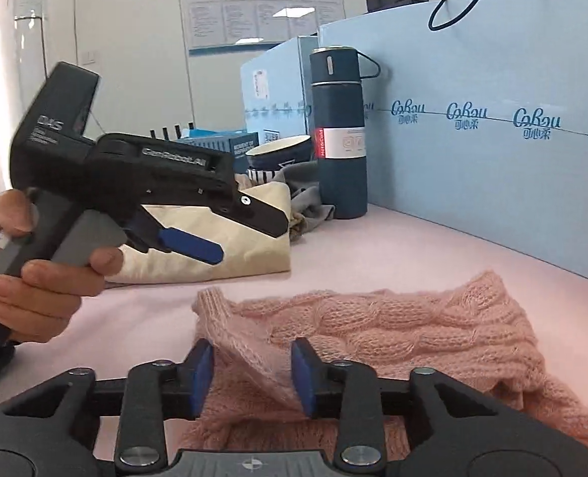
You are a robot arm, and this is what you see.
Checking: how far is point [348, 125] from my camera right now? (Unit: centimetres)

Approx. 45.7 centimetres

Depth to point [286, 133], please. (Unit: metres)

Approx. 0.778 metres

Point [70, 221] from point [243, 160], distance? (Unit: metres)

Approx. 0.581 metres

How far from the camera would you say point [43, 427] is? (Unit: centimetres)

Approx. 5.2 centimetres

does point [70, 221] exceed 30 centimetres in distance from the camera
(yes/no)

No

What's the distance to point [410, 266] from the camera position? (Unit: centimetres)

Approx. 35.5 centimetres

